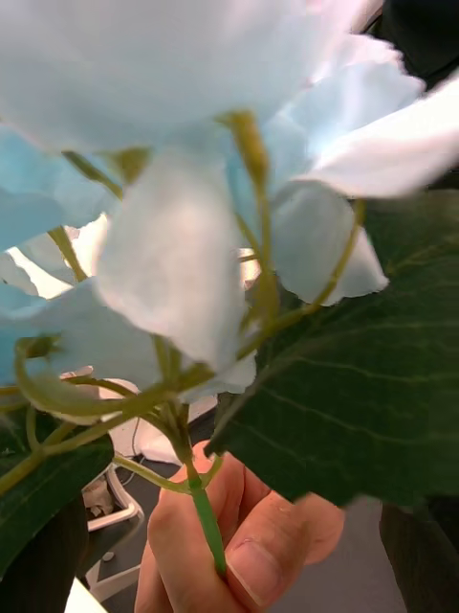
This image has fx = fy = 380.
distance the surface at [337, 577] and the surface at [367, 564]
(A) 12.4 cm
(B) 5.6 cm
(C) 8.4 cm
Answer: A
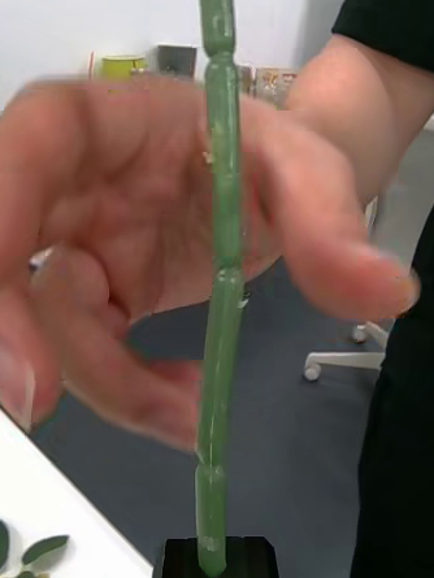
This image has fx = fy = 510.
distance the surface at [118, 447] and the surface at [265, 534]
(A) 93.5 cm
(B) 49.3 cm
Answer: B
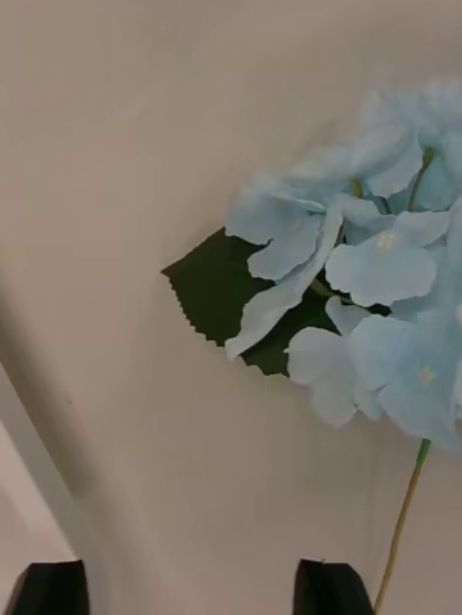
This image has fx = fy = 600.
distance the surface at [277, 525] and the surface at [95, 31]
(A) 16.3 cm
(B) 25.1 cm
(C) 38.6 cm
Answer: B
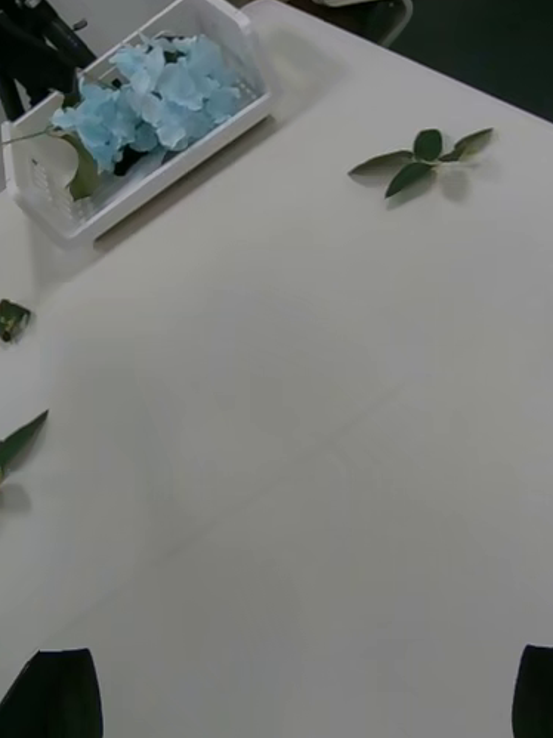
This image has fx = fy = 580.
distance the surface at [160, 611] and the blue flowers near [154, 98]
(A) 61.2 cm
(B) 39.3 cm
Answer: A
